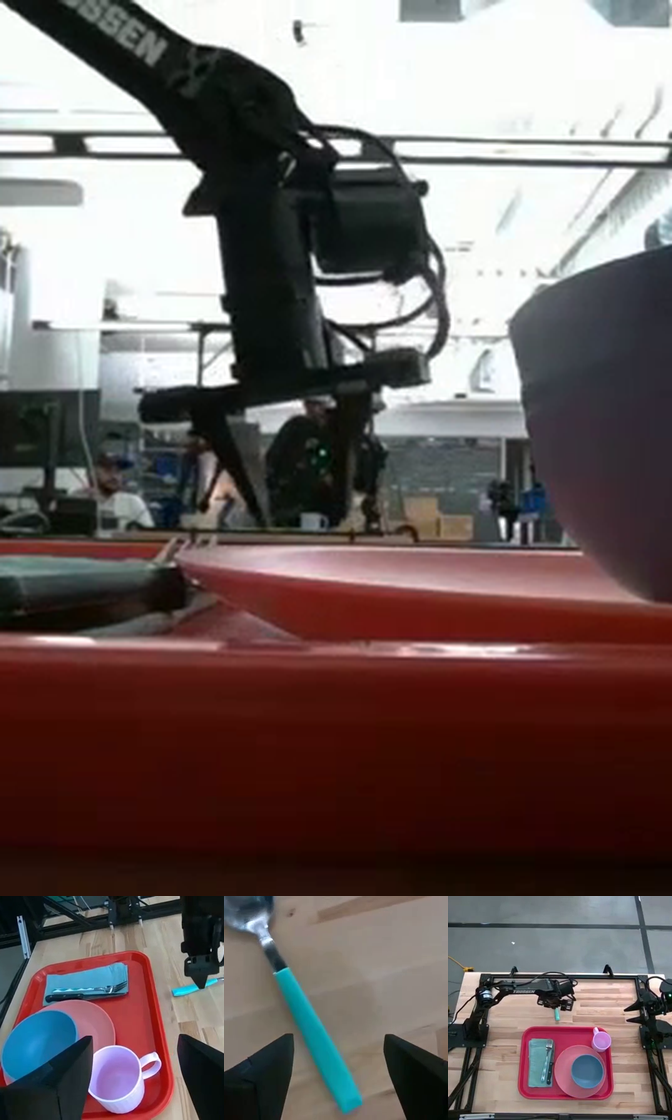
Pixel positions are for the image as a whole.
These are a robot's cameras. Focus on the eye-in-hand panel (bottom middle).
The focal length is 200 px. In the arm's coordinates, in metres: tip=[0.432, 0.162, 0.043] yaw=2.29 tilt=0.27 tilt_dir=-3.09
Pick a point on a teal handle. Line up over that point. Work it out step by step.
Teal handle: at (317, 1039)
Spot straight below the gripper: (328, 1028)
Error right in the picture ≈ -0.010 m
Error up in the picture ≈ -0.006 m
Picture right, in the arm's axes = (cos(yaw), sin(yaw)) = (cos(2.29), sin(2.29)) = (-0.659, 0.752)
Picture up, in the arm's axes = (-sin(yaw), cos(yaw)) = (-0.752, -0.659)
Move = error right × picture right + error up × picture up = -0.010 × (-0.659, 0.752) + (-0.006) × (-0.752, -0.659) = (0.011, -0.004) m
Goal = tip + move = (0.432, 0.162) + (0.011, -0.004) = (0.443, 0.158) m
Distance to move = √(0.011² + (-0.004)²) = 0.012 m
Lined up before the move (within 0.02 m)? 0.012 < 0.02, so yes
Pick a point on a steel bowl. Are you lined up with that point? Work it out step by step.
Steel bowl: at (241, 908)
Spot straight below the gripper: (328, 1028)
Error right in the picture ≈ -0.055 m
Error up in the picture ≈ 0.079 m
Picture right, in the arm's axes = (cos(yaw), sin(yaw)) = (cos(2.29), sin(2.29)) = (-0.659, 0.752)
Picture up, in the arm's axes = (-sin(yaw), cos(yaw)) = (-0.752, -0.659)
Move = error right × picture right + error up × picture up = -0.055 × (-0.659, 0.752) + 0.079 × (-0.752, -0.659) = (-0.023, -0.093) m
Goal = tip + move = (0.432, 0.162) + (-0.023, -0.093) = (0.409, 0.069) m
Distance to move = √((-0.023)² + (-0.093)²) = 0.096 m
Lined up (within 0.02 m)? 0.096 ≥ 0.02, so no
